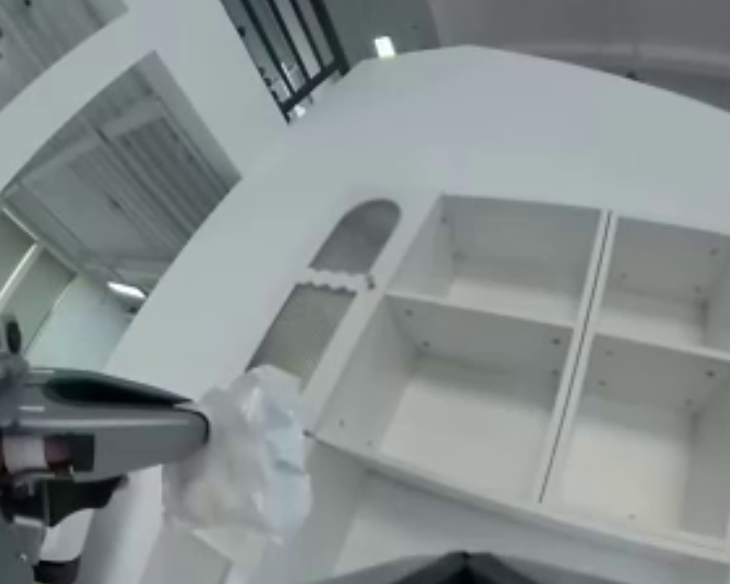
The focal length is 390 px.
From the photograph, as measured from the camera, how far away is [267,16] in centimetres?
243.8

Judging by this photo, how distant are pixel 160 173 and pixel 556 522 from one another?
3.353 meters

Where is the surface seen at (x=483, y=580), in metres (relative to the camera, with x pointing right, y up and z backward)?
(0.027, -0.073, -0.079)

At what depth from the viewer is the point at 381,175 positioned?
5.219 feet

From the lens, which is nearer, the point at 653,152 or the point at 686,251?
the point at 686,251

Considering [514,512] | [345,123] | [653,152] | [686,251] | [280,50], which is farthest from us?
[280,50]

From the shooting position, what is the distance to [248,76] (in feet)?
7.071

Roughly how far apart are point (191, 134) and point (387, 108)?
1.051 metres

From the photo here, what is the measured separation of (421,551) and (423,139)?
1.545 metres

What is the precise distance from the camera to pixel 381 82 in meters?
2.367

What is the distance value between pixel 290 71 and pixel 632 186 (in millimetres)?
2411

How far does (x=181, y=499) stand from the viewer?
22.0cm

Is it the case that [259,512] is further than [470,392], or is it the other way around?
[470,392]

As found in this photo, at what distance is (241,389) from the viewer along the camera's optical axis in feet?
0.737

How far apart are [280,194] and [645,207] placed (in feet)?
4.879

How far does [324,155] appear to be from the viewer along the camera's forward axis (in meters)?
1.932

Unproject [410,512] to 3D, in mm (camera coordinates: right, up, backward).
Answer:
(79, -463, -747)

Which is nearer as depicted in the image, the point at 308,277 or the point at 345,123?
the point at 308,277

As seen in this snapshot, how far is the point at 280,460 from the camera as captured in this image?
0.213m

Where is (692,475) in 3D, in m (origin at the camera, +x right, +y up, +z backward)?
(0.599, -0.334, -0.510)

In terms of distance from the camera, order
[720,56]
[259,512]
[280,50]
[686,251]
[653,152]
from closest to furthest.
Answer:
1. [259,512]
2. [686,251]
3. [653,152]
4. [280,50]
5. [720,56]

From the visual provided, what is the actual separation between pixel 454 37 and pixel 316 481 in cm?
509.7

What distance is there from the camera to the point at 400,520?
74.7 cm
